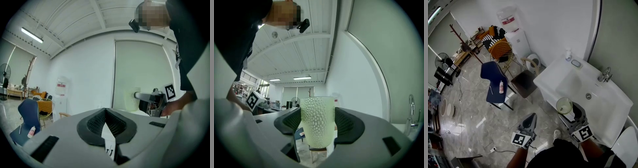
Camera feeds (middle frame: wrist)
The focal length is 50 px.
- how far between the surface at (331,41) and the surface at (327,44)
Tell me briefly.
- The real-world distance between the surface at (331,41) and the surface at (327,44) is approximately 1.0 ft.
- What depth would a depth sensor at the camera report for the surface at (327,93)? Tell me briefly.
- The surface at (327,93) lies at roughly 12.2 ft from the camera.
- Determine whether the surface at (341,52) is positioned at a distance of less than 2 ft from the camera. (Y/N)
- N
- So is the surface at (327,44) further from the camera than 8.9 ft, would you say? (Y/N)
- N
